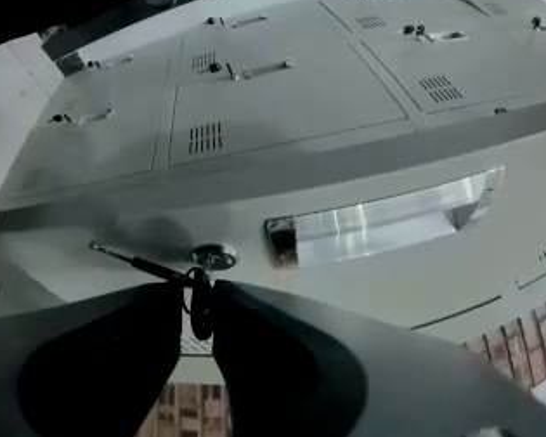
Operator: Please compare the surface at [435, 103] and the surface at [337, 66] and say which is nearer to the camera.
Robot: Looks like the surface at [435, 103].
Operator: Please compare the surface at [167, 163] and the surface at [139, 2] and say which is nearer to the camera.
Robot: Looks like the surface at [167, 163].
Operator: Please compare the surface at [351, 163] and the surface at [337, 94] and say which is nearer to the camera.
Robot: Looks like the surface at [351, 163].
